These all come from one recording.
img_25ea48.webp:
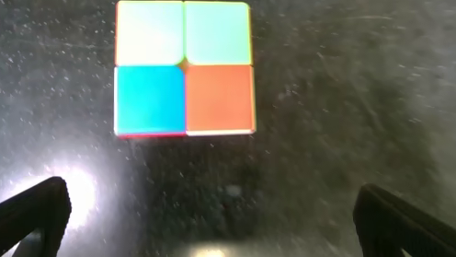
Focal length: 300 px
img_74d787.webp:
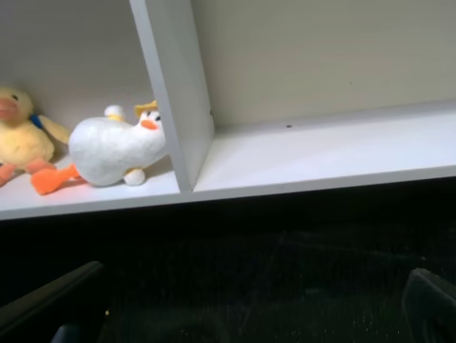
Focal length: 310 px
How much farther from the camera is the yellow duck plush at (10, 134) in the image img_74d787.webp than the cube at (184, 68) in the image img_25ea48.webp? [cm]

28.5 centimeters

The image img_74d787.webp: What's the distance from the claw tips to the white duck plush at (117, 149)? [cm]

27.9 centimeters

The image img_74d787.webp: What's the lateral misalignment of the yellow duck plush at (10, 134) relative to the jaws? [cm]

left by 32.0 centimeters

